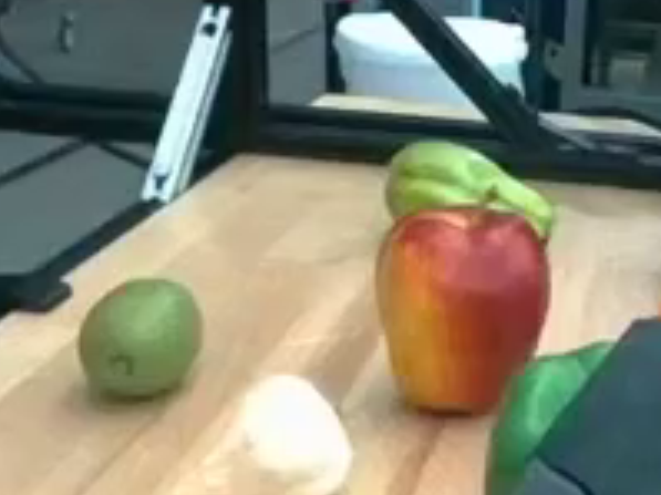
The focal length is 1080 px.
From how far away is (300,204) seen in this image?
727 millimetres

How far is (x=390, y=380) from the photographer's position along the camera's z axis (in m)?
0.500

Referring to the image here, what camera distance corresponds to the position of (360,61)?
2.404 metres

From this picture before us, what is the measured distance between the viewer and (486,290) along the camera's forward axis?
1.428 ft

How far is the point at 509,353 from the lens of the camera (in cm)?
44.7

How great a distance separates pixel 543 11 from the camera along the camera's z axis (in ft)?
9.208

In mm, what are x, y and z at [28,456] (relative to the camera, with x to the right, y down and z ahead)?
(-111, 80, 457)

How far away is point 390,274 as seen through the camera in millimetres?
453

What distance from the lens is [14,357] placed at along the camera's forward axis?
0.536 metres

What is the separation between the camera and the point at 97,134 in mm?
886

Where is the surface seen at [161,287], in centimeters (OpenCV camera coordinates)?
(-6.9, 1.6, 49.7)

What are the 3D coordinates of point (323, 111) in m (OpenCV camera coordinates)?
(-0.001, -0.108, 0.866)
